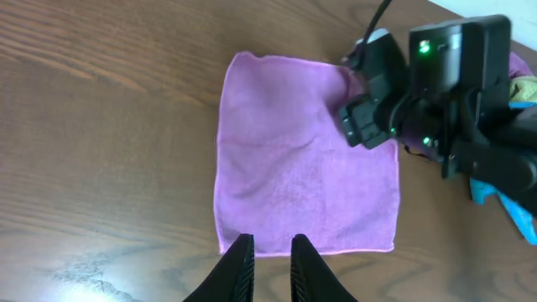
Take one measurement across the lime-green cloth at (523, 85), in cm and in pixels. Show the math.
Physical size ≈ 4.9 cm
Opposite edges: (523, 76), (523, 101)
Apparent size = 101 - 76 = 25 px
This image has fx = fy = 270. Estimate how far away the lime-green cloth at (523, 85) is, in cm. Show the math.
Depth = focal length · physical size / apparent size = 270 · 4.9 / 25 = 52.9 cm
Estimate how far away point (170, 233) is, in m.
0.328
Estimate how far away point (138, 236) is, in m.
0.316
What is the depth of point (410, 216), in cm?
45.6
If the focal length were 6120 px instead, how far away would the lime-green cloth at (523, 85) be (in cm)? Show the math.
Depth = focal length · physical size / apparent size = 6120 · 4.9 / 25 = 1199.5 cm
